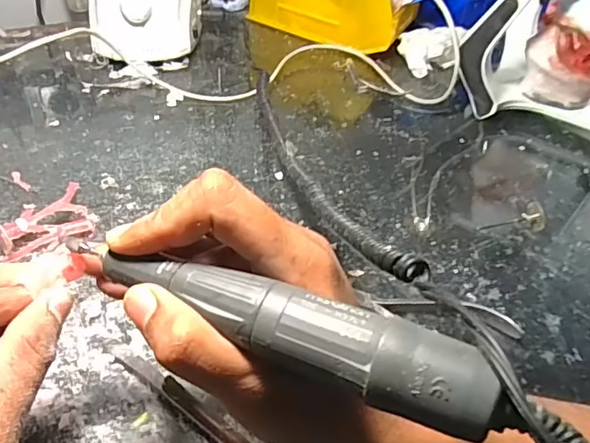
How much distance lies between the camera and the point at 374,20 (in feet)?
1.861

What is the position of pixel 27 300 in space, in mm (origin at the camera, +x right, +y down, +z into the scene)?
(-102, 30, 196)

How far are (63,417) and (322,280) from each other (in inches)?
6.81

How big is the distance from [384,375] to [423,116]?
415mm

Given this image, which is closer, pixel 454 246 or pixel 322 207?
pixel 322 207

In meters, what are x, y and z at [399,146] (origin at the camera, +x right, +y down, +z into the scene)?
(0.091, -0.066, 0.487)

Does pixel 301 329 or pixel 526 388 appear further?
pixel 526 388

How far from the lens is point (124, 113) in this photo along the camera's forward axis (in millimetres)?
471

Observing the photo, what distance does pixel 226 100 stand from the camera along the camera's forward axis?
50.7 cm

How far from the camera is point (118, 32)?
50.5 cm

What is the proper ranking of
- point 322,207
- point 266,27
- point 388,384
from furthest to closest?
point 266,27, point 322,207, point 388,384

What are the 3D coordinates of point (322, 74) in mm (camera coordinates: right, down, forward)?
(27, -153, 566)

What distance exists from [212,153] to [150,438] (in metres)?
0.245

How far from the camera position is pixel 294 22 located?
0.610m

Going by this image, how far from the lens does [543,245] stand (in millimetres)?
421

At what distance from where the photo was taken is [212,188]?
0.183 m

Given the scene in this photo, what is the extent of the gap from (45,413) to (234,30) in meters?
0.468

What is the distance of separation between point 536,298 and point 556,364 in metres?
0.051

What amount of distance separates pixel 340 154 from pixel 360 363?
32.6cm

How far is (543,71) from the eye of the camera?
0.500m

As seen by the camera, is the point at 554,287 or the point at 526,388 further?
the point at 554,287

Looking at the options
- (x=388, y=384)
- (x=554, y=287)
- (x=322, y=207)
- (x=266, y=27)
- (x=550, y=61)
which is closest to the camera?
(x=388, y=384)

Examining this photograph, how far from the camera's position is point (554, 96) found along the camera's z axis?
0.515 meters
